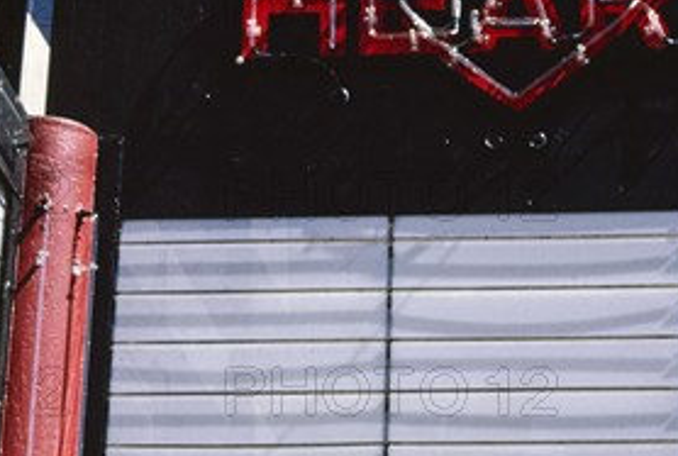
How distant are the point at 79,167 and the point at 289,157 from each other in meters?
1.15

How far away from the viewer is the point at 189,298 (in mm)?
12617

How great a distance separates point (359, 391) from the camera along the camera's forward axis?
481 inches

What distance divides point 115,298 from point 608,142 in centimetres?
276

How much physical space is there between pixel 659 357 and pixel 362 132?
6.74 ft

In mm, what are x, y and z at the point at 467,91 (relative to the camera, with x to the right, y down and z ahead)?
(694, -741, 12862)

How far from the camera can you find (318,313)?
40.8 feet

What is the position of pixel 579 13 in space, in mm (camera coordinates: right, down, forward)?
(1305, -1167, 12861)

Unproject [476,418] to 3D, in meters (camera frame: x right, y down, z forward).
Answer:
(0.70, 0.97, 12.10)

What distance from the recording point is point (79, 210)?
12946 mm

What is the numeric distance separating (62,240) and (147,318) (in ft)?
2.22

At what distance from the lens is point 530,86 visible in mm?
12736

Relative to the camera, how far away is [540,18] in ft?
42.1

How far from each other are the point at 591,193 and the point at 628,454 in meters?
1.45

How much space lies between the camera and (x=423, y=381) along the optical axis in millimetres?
12209

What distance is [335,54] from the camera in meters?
13.1

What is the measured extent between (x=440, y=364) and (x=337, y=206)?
108 cm

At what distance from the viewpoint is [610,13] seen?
1278 cm
